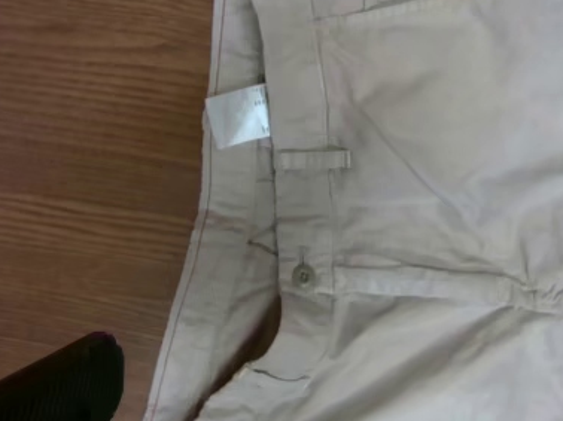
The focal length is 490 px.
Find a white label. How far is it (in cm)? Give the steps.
Location: (239, 115)
Edges: (210, 124), (267, 109)
Span in pixels = sqrt((267 - 210)^2 + (124 - 109)^2) = 59 px
Actual span ≈ 4.3 cm
Depth = focal length * actual span / span in pixels = 490 * 4.3 / 59 = 35.7 cm
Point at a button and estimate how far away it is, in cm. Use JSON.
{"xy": [304, 277], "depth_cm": 36.8}
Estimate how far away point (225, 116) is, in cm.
34.8
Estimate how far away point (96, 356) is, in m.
0.086
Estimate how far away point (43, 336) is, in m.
0.362
